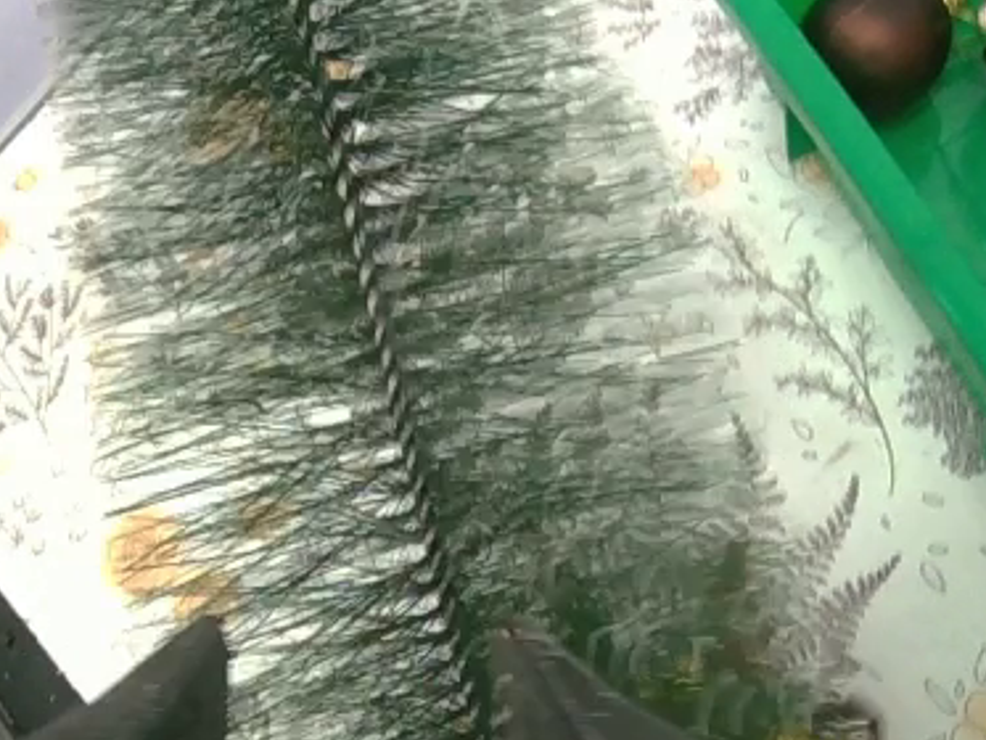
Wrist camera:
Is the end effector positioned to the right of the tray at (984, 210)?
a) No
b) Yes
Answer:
a) No
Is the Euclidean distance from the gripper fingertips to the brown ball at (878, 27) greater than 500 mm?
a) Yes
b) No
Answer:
b) No
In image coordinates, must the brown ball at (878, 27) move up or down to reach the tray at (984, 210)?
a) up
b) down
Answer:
b) down
